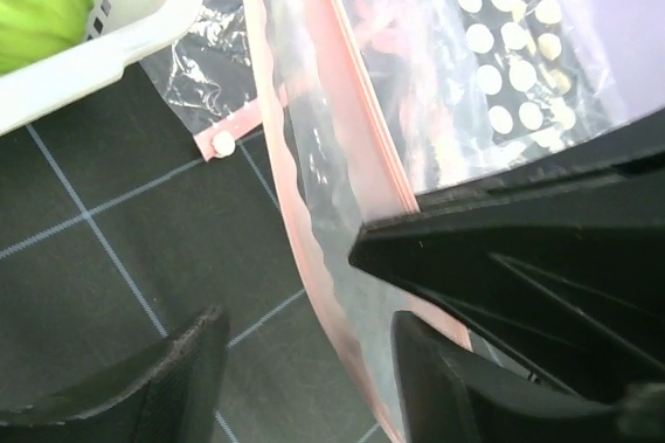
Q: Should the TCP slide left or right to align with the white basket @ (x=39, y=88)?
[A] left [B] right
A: A
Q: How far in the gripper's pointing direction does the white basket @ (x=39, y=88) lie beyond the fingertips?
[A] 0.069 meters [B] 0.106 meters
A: A
